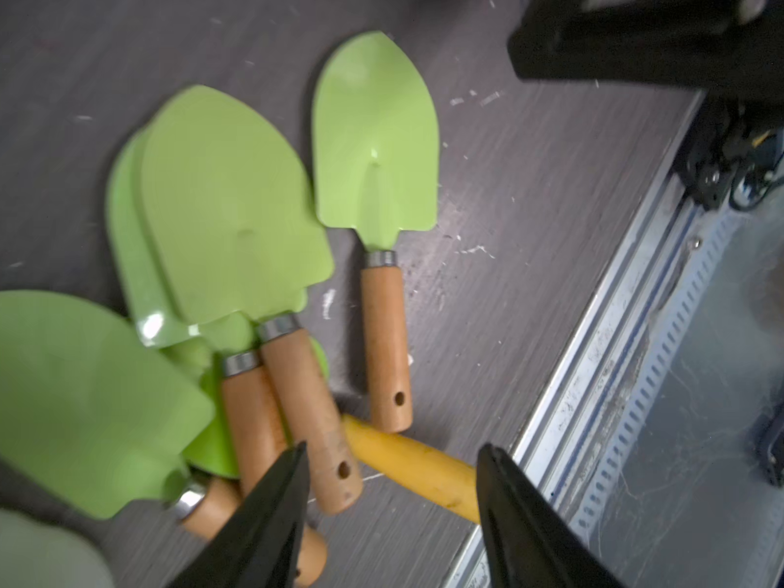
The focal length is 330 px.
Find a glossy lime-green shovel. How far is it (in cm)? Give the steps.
Location: (376, 152)
Endpoints: (371, 32), (388, 432)
Apparent size = sqrt((388 - 371)^2 + (432 - 32)^2) = 400 px
True size: about 19.3 cm
Distance = focal length * true size / apparent size = 330 * 19.3 / 400 = 15.9 cm
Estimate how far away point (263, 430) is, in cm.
14.5
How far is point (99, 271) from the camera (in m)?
0.140
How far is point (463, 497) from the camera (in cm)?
17.1
